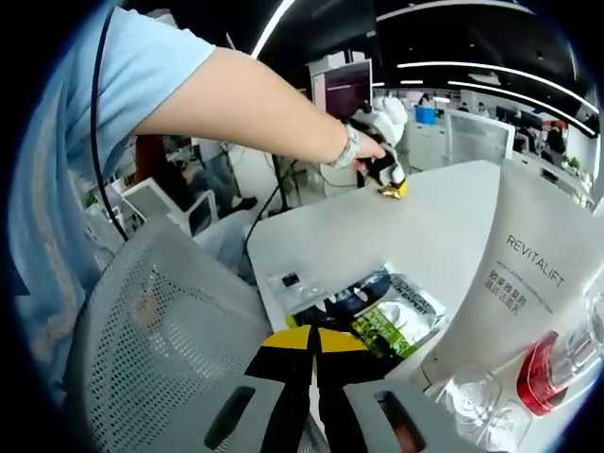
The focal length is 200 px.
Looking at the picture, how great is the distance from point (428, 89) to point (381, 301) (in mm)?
5467

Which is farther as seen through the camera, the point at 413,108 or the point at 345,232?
the point at 413,108

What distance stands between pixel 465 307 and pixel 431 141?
9.455 ft

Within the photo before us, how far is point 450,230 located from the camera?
0.304 metres

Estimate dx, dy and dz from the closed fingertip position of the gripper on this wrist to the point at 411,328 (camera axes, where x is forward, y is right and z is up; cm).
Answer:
(4.9, 9.2, -4.3)

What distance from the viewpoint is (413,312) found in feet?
0.632

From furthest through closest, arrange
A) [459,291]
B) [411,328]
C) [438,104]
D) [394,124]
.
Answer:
[438,104] > [394,124] > [459,291] > [411,328]

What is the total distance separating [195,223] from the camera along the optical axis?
109.9 centimetres

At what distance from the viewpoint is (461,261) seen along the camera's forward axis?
0.794 feet

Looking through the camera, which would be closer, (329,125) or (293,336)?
(293,336)

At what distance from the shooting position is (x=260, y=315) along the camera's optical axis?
0.772 ft

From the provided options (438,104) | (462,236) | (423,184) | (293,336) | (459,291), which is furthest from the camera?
(438,104)

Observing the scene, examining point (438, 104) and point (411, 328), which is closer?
point (411, 328)

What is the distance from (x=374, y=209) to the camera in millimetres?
398

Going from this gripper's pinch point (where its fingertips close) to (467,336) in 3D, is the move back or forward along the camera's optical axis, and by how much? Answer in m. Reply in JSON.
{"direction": "back", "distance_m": 0.056}

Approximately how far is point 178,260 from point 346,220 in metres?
0.291

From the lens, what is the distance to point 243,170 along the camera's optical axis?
60.88 inches

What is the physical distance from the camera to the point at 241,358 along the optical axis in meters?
0.171

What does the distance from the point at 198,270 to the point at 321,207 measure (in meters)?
0.298

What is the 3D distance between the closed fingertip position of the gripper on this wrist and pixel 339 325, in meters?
0.084

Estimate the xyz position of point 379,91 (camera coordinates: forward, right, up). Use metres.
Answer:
(3.645, 1.552, 3.465)

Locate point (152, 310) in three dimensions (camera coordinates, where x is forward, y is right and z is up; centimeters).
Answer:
(11.6, -13.5, -6.1)

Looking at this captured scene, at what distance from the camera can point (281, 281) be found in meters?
0.268

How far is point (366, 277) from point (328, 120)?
0.198 metres

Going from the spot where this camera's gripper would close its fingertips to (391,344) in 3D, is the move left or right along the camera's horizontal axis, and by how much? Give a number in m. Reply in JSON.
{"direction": "right", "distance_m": 0.065}

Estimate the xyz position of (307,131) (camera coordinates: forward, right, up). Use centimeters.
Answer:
(17.8, -0.7, 10.4)

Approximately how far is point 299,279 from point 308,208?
21.0cm
